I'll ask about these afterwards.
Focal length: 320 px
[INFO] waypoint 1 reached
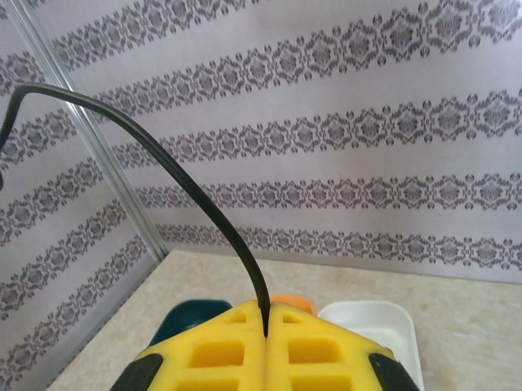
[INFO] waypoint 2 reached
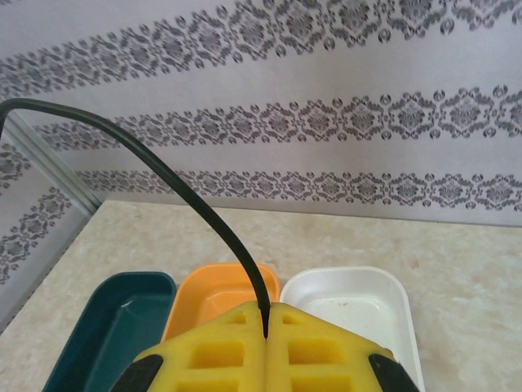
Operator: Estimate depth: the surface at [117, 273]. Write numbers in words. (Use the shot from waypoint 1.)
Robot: Ninety-two centimetres
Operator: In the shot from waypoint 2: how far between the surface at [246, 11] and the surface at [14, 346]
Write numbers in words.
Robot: Seventy centimetres
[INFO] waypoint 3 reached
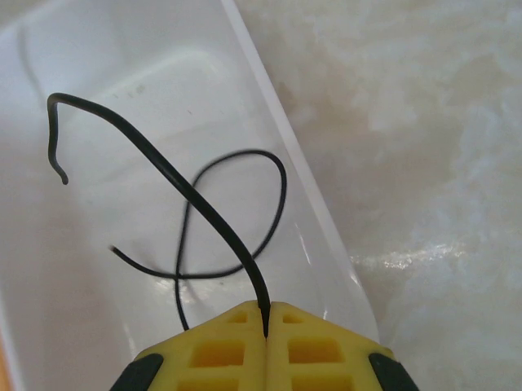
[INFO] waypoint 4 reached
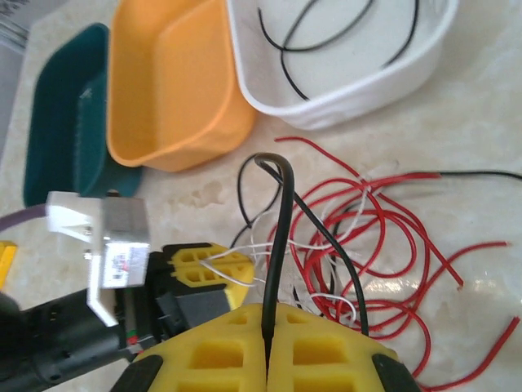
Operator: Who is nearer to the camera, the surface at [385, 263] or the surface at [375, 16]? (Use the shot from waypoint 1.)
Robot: The surface at [375, 16]
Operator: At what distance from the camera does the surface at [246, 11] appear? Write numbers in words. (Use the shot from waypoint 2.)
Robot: Thirty-seven centimetres
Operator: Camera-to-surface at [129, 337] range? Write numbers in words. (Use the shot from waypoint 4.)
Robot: Nineteen centimetres
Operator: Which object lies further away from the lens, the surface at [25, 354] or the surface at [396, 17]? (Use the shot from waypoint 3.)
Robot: The surface at [396, 17]
